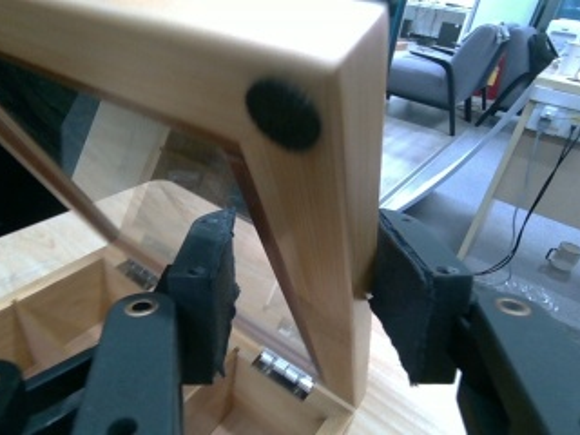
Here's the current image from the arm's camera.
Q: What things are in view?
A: Wooden box with a clear-paned lid, metal hinges, black gripper fingers, chairs, tables, cables, a mug.
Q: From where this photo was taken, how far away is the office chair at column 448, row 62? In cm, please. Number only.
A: 263
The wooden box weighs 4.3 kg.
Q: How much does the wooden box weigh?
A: The wooden box weighs 4.3 kg.
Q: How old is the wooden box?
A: I can't tell the wooden box's age from the photo.
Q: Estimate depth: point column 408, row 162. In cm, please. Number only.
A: 249
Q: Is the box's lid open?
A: Yes, it's open.
